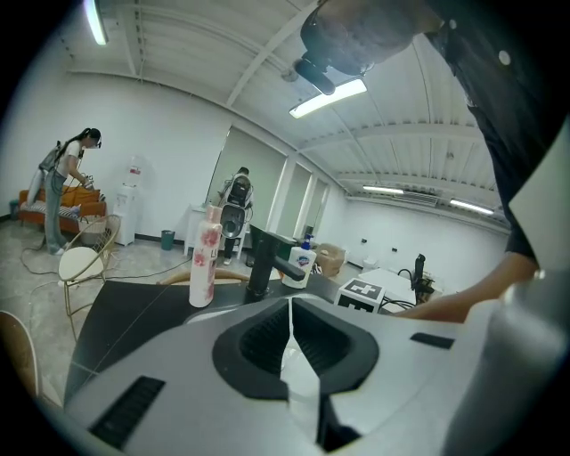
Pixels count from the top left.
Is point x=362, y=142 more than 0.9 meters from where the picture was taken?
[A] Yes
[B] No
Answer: A
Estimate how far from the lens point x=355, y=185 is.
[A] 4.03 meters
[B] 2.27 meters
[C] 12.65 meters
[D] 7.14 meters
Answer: A
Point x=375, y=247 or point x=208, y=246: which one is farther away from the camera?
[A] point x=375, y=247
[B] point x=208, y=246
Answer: A
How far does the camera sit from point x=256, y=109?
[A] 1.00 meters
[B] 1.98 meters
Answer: B
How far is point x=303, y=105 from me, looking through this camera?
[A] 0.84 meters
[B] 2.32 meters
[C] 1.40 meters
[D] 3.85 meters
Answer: C
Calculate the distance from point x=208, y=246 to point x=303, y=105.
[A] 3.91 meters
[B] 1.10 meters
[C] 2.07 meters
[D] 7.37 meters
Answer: C
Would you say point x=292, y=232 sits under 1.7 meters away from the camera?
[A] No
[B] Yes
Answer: A
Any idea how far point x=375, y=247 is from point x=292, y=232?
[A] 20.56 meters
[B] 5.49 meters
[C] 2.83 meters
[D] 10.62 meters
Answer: C
